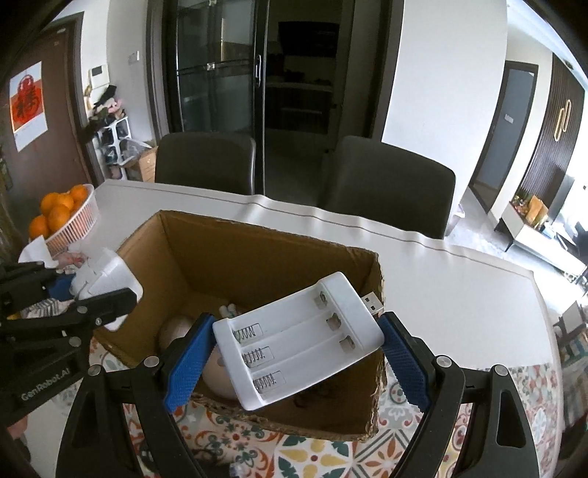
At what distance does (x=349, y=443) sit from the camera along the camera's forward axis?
0.630 feet

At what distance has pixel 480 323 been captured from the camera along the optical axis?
303mm

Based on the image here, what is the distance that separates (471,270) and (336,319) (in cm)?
46.2

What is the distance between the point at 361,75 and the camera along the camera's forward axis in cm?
98.8

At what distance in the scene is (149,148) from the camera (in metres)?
1.345

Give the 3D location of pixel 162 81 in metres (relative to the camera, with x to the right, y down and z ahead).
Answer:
(-0.978, -1.241, 1.062)

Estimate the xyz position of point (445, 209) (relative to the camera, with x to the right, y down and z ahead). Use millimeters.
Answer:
(429, -126, 546)

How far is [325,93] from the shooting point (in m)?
2.104

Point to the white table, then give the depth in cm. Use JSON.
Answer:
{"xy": [459, 287], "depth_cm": 36.2}

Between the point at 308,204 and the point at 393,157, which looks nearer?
the point at 393,157

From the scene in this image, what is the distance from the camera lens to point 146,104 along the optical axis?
113.5 centimetres

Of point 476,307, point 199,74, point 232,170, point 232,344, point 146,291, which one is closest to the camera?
point 232,344

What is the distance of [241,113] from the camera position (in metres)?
1.251

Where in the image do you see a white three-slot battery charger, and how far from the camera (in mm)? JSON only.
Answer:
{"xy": [298, 338], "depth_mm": 108}

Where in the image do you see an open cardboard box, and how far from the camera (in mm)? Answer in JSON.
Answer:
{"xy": [257, 254], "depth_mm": 221}

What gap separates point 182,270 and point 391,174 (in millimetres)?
564

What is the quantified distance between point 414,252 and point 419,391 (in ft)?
1.343

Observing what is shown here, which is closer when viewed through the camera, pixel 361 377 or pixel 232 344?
pixel 232 344

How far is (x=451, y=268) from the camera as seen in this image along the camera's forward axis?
1.299 ft
